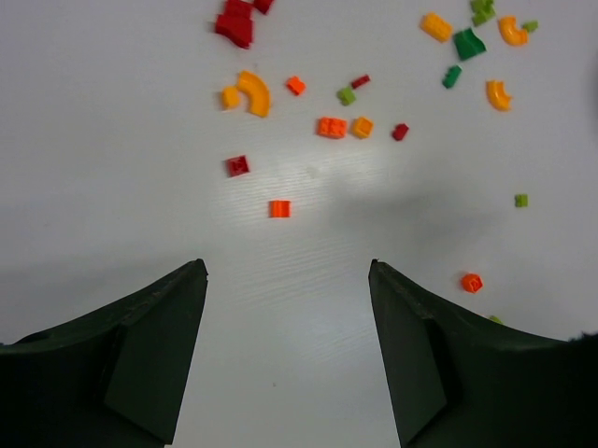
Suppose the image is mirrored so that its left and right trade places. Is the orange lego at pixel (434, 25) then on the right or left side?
left

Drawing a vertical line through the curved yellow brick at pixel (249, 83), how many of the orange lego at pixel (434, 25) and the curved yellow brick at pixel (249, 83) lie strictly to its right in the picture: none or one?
one

